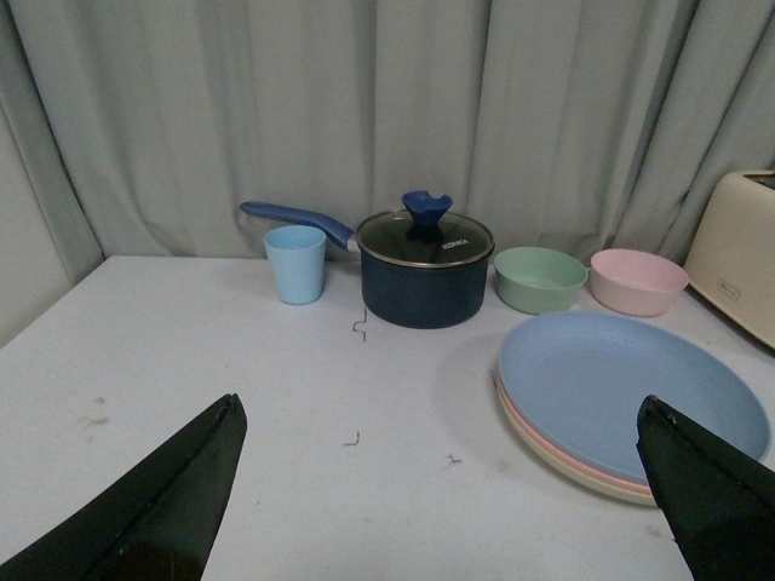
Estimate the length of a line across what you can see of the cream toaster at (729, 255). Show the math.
Actual size ~ 18.0 cm
Edges: (729, 174), (729, 317)
Size in the image = 317 - 174 = 143 px
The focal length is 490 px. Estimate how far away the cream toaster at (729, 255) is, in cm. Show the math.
Distance from the camera = focal length * actual size / size in the image = 490 * 18.0 / 143 = 61.7 cm
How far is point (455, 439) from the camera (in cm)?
42.8
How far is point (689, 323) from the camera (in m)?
0.603
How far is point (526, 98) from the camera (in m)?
0.567
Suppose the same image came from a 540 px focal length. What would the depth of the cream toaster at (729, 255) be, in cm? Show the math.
Distance from the camera = focal length * actual size / size in the image = 540 * 18.0 / 143 = 68.0 cm
